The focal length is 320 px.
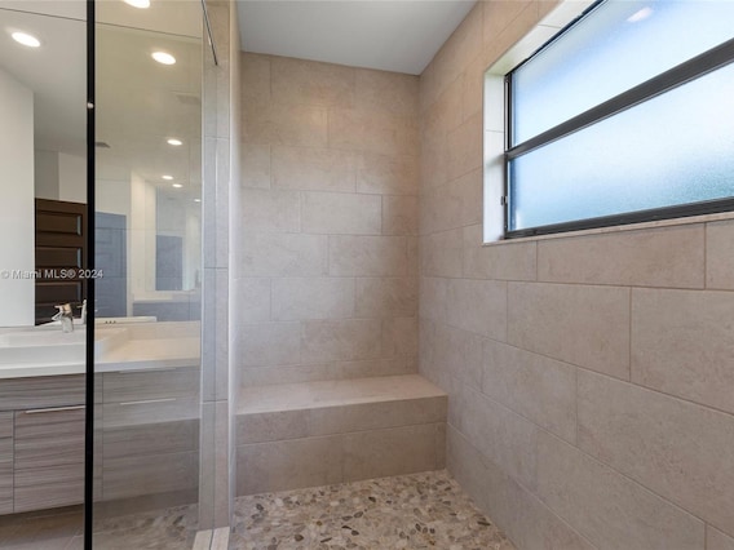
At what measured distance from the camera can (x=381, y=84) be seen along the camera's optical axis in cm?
246

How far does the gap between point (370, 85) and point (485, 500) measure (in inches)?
109

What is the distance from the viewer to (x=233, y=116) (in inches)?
62.9

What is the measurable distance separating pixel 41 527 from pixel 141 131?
190 cm

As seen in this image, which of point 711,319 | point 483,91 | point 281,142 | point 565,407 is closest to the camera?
point 711,319

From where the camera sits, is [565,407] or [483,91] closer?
[565,407]

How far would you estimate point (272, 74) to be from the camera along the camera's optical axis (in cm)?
223

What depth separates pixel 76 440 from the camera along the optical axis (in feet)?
4.95

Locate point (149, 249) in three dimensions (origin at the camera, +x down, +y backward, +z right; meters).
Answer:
(-0.08, -1.00, -0.70)

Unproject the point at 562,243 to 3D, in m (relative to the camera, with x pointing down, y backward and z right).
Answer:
(-0.12, -1.29, 0.75)

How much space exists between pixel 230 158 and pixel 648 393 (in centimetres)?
181

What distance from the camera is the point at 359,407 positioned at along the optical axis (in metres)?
1.97

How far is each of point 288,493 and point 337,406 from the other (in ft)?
1.82

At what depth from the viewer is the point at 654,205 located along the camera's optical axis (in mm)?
1108

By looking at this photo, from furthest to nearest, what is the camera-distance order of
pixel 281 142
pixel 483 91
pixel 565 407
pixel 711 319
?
pixel 281 142, pixel 483 91, pixel 565 407, pixel 711 319

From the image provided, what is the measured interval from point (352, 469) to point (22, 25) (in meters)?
2.81

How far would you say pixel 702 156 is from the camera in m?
0.99

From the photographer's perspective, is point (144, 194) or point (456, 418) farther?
point (456, 418)

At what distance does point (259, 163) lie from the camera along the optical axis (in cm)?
221

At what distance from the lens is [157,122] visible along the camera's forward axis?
3.34 ft

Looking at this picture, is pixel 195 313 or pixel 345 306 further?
pixel 345 306

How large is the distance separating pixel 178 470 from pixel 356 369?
1389 millimetres

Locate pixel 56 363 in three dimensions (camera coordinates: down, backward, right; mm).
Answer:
(434, -1505, -1527)
